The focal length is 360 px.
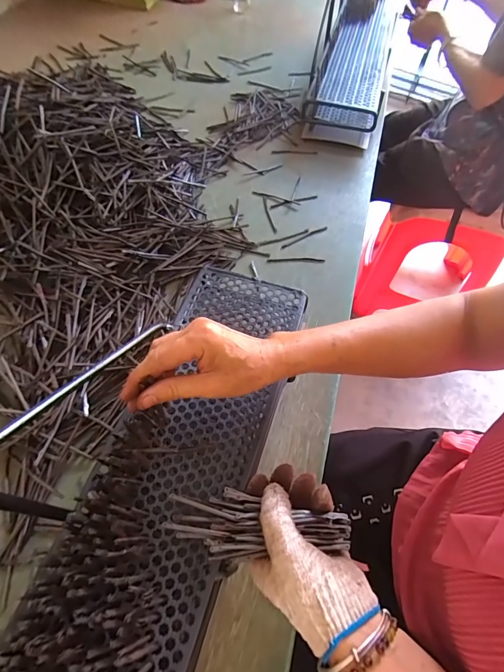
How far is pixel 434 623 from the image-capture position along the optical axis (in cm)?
32.3

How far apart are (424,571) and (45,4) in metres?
1.596

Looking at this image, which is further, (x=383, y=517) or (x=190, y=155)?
(x=190, y=155)

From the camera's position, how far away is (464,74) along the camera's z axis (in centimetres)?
69.6

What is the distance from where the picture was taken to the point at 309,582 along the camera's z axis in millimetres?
259

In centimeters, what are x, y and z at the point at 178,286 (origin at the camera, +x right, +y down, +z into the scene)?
(-11.0, -7.7, 57.4)

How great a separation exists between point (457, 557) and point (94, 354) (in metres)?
0.459

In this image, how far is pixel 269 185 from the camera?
0.705 m

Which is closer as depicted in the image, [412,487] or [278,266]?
[412,487]

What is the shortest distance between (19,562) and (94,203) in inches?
19.16

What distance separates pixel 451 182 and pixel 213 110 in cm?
58.4

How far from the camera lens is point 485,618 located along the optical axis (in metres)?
0.223

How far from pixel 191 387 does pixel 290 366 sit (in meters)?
0.088

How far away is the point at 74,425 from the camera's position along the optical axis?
1.529 feet

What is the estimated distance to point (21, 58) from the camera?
96.2 cm

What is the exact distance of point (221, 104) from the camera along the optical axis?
0.865 meters

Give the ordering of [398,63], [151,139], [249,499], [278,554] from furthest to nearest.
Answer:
[398,63] > [151,139] > [249,499] > [278,554]

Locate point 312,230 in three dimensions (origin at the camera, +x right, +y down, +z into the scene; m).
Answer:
(0.112, -0.188, 0.638)

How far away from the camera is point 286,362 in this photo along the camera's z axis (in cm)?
31.9

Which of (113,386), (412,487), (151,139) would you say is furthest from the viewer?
(151,139)

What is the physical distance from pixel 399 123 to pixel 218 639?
3.946ft

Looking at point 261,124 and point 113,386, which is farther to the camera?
point 261,124

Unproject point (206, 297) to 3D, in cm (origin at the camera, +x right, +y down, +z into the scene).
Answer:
(-5.4, -4.8, 46.3)
